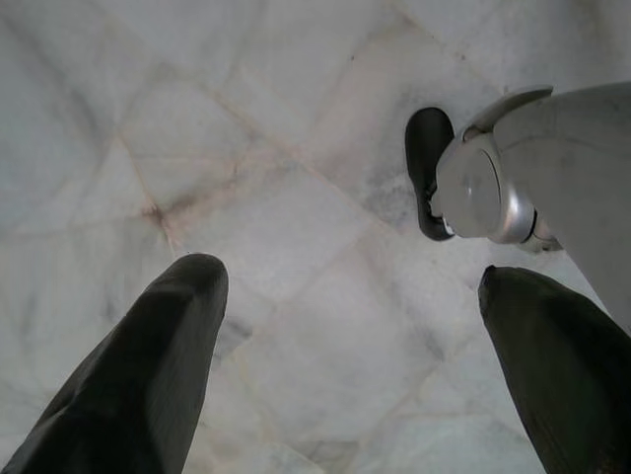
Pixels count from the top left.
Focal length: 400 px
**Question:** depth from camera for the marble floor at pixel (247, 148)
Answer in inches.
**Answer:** The camera is 24.3 in from the marble floor at pixel (247, 148).

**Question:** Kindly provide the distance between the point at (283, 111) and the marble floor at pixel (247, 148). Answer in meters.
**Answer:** About 0.079 m apart.

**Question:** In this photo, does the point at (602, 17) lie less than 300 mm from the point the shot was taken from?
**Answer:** No.

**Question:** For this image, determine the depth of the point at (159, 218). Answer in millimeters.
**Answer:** 663 mm.

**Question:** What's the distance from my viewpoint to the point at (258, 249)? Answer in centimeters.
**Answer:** 65.9 cm from the camera.

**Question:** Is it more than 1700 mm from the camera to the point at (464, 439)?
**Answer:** No.

